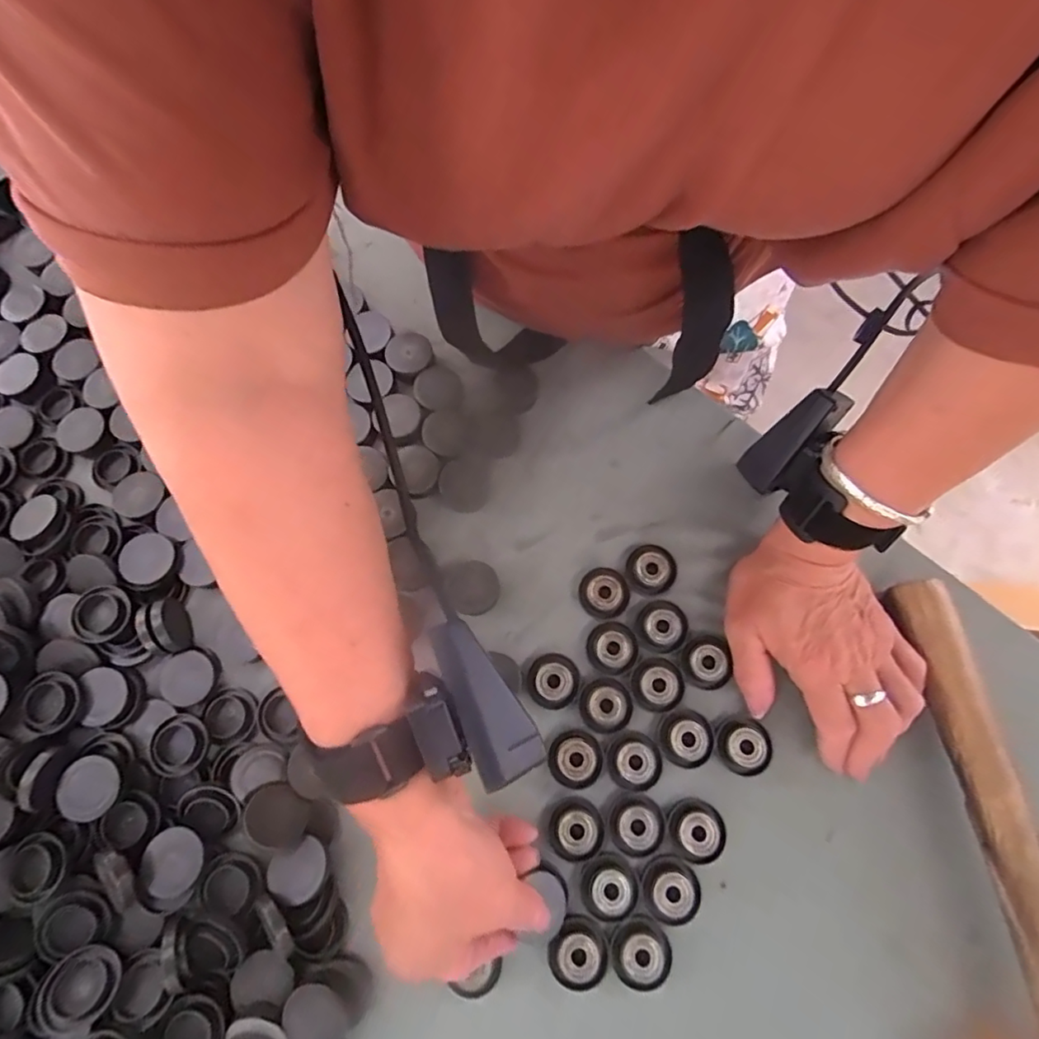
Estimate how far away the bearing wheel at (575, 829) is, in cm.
31.1
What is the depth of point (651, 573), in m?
0.34
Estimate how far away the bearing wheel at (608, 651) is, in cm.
33.4
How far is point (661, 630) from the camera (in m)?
0.33
